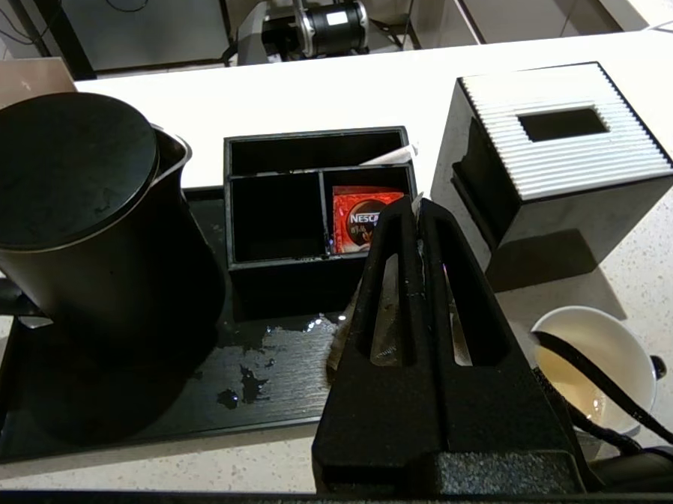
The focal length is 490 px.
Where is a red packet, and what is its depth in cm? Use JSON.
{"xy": [358, 207], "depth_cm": 43.8}
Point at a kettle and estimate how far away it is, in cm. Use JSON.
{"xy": [52, 184], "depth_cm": 27.1}
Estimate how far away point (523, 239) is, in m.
0.380
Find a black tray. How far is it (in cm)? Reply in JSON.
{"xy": [71, 407], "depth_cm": 37.6}
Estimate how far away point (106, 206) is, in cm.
26.8
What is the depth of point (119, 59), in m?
1.631
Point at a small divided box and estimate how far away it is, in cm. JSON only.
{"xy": [557, 169], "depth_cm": 34.7}
